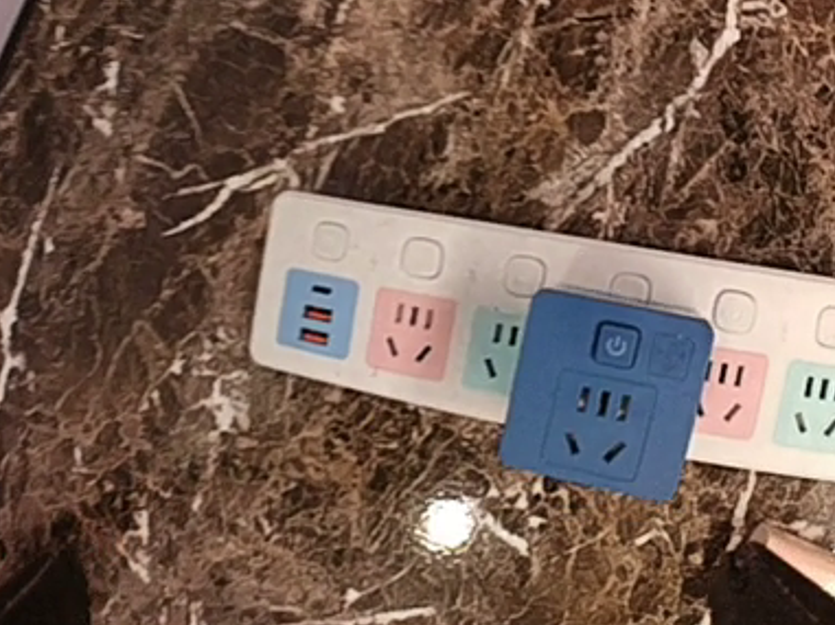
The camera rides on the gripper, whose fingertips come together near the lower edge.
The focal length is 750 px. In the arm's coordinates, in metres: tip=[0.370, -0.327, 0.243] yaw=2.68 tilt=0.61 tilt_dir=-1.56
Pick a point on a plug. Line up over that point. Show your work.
Plug: pixel (608, 389)
Spot straight below the gripper: (542, 425)
Offset right in the image ≈ 0.021 m
Offset up in the image ≈ 0.012 m
Image right, in the arm's axes = (cos(yaw), sin(yaw)) = (cos(2.68), sin(2.68)) = (-0.895, 0.445)
Image up, in the arm's axes = (-sin(yaw), cos(yaw)) = (-0.445, -0.895)
Move = offset right × image right + offset up × image up = 0.021 × (-0.895, 0.445) + 0.012 × (-0.445, -0.895) = (-0.024, -0.001) m
Goal = tip + move = (0.370, -0.327) + (-0.024, -0.001) = (0.346, -0.328) m
Length of the move = √((-0.024)² + (-0.001)²) = 0.024 m
Lined up before moving (within 0.02 m)? 0.024 ≥ 0.02, so no
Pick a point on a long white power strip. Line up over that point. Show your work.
Long white power strip: pixel (389, 301)
Spot straight below the gripper: (542, 425)
Offset right in the image ≈ -0.070 m
Offset up in the image ≈ 0.039 m
Image right, in the arm's axes = (cos(yaw), sin(yaw)) = (cos(2.68), sin(2.68)) = (-0.895, 0.445)
Image up, in the arm's axes = (-sin(yaw), cos(yaw)) = (-0.445, -0.895)
Move = offset right × image right + offset up × image up = -0.070 × (-0.895, 0.445) + 0.039 × (-0.445, -0.895) = (0.045, -0.066) m
Goal = tip + move = (0.370, -0.327) + (0.045, -0.066) = (0.415, -0.393) m
Length of the move = √(0.045² + (-0.066)²) = 0.080 m
Lined up before moving (within 0.02 m)? 0.080 ≥ 0.02, so no
